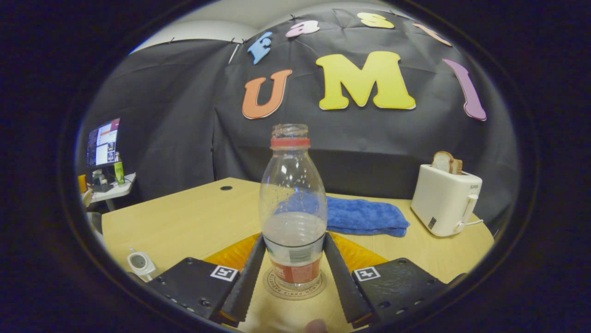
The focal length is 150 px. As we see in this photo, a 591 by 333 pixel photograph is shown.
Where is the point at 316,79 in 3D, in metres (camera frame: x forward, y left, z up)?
(0.517, -0.086, 0.440)

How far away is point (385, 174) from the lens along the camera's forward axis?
16.91 inches

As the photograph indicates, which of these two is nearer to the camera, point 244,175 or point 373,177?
point 373,177

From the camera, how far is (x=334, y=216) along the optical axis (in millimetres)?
347

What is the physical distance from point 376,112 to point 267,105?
51.3 cm

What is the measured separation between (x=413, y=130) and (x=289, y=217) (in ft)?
1.574

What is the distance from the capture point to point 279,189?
10.1 centimetres

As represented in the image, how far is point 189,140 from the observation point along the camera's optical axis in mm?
851

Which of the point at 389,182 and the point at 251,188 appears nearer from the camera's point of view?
the point at 389,182

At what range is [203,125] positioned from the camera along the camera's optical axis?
0.919 metres

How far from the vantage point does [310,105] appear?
0.540 metres

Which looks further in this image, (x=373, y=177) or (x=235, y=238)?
(x=373, y=177)

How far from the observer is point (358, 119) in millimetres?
443

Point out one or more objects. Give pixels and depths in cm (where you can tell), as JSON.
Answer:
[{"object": "blue towel", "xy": [364, 218], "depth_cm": 32.7}, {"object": "white teapot", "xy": [140, 263]}, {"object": "white toaster", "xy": [445, 198]}, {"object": "water bottle", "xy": [292, 207]}, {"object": "round coaster", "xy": [293, 289]}]

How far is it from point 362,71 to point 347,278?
63.8cm

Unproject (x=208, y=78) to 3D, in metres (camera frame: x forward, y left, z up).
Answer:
(0.845, 0.743, 0.879)

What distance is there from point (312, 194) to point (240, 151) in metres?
0.783

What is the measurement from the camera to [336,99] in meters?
0.478
